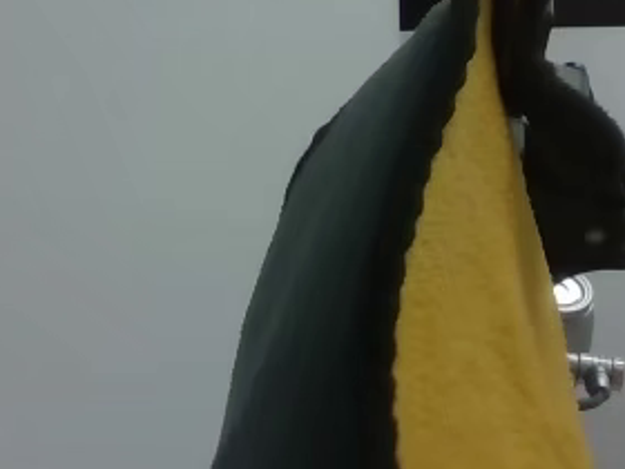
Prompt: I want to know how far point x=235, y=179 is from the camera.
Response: 95.4 centimeters.

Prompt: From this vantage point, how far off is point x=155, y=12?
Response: 98.3 centimeters.

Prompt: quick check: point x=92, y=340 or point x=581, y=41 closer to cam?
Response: Point x=92, y=340.

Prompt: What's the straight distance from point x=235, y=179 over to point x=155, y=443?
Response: 19.3 centimeters.

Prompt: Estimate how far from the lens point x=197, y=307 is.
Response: 92.3 centimeters.

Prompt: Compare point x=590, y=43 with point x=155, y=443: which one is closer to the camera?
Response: Point x=155, y=443.

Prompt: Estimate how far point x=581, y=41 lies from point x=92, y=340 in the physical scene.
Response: 90.1 centimeters.

